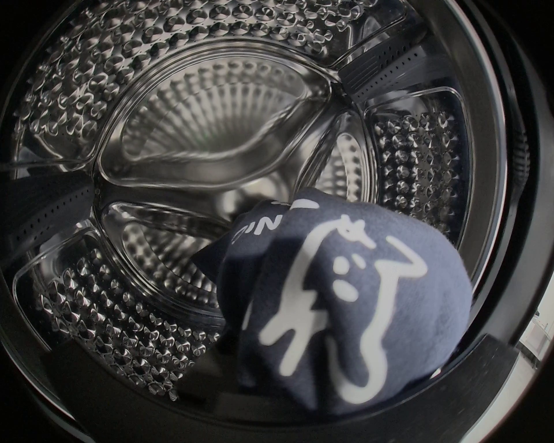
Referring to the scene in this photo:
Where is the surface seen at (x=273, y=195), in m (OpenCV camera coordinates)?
(-0.005, -0.034, 0.198)

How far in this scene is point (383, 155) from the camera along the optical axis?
0.770 feet

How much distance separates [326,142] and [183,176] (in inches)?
8.77

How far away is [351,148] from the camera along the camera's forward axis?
0.26 metres

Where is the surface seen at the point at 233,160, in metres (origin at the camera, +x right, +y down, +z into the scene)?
(-0.056, -0.078, 0.182)

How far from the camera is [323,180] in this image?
240mm

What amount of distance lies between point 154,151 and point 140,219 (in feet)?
0.33

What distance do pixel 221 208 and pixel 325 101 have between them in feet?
0.81

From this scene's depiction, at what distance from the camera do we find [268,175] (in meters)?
0.19

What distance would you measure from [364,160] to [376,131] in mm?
64

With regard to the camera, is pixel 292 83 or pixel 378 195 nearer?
pixel 292 83

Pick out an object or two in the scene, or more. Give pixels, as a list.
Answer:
- drum (214, 115)

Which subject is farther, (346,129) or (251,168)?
(346,129)

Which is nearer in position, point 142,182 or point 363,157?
point 142,182

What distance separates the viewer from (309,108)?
0.20 metres

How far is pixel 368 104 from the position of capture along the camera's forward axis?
20.4 cm

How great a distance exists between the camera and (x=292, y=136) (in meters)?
0.20

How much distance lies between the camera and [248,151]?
185 mm
